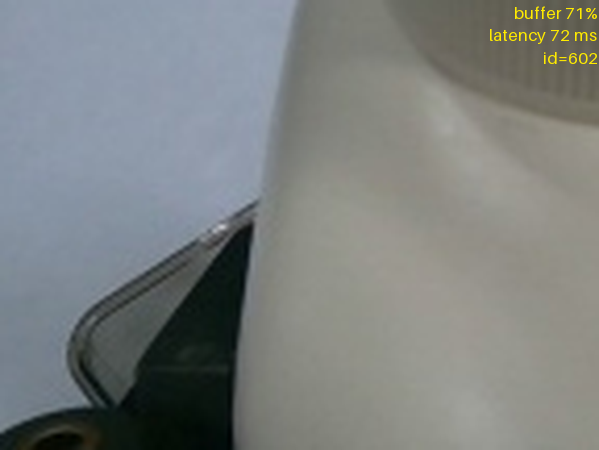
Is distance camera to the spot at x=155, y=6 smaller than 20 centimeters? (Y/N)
N
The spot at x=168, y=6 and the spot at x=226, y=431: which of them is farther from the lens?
The spot at x=168, y=6 is deeper.
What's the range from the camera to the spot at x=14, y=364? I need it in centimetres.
Looks like 27.6 centimeters.
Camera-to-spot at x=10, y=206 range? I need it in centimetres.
Looks like 31.0 centimeters.
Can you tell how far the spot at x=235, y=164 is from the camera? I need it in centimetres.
The camera is 30.6 centimeters from the spot at x=235, y=164.
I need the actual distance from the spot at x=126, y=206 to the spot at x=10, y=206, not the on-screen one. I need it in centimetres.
3.7 centimeters or so.
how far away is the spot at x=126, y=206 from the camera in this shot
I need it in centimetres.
Roughly 30.2 centimeters from the viewpoint.
